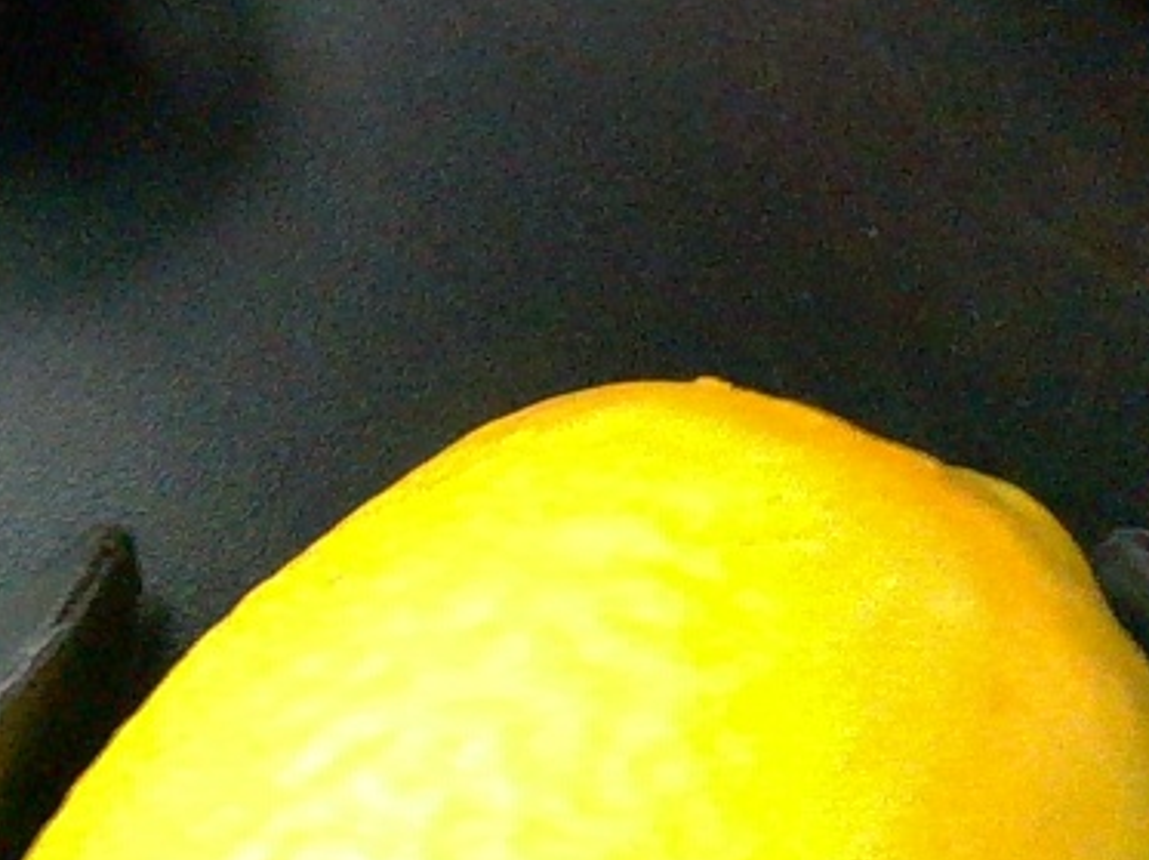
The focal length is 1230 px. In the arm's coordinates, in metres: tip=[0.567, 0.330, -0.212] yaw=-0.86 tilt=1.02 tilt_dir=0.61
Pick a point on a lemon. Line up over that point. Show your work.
Lemon: at (660, 843)
Where the gripper would land: (602, 573)
Error right in the image: about -0.007 m, after correcting for the viewing angle (in raw pixels, the point is right of the landing spot)
Error up in the image: about -0.024 m
Image right, in the arm's axes = (cos(yaw), sin(yaw)) = (cos(-0.86), sin(-0.86)) = (0.652, -0.758)
Image up, in the arm's axes = (-sin(yaw), cos(yaw)) = (0.758, 0.652)
Move = error right * image right + error up * image up = -0.007 * (0.652, -0.758) + (-0.024) * (0.758, 0.652) = (-0.023, -0.010) m
Goal = tip + move = (0.567, 0.330) + (-0.023, -0.010) = (0.544, 0.320) m
Length of the move = sqrt((-0.023)^2 + (-0.010)^2) = 0.025 m
Already lined up (within 0.02 m)? 0.025 >= 0.02, so no
